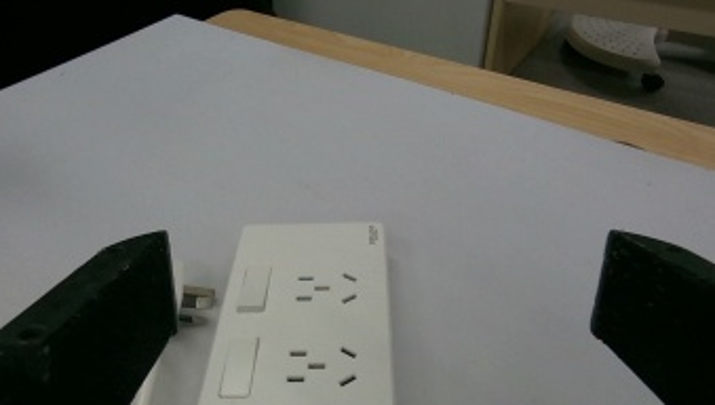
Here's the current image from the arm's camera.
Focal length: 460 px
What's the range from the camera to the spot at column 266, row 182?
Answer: 0.340 m
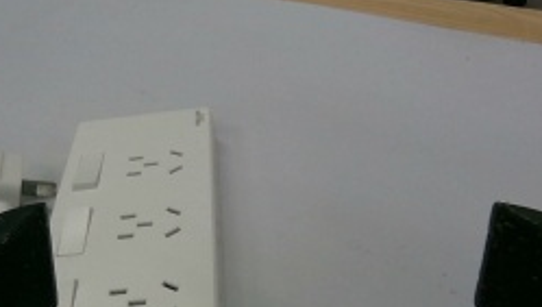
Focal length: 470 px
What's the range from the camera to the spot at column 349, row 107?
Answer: 0.329 m
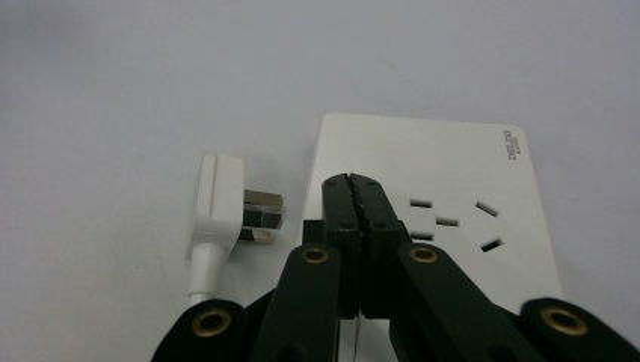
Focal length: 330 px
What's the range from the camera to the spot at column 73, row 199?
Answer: 0.157 m
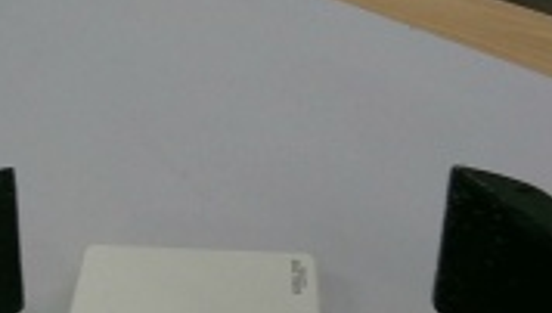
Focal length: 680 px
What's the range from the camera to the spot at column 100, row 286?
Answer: 0.230 m
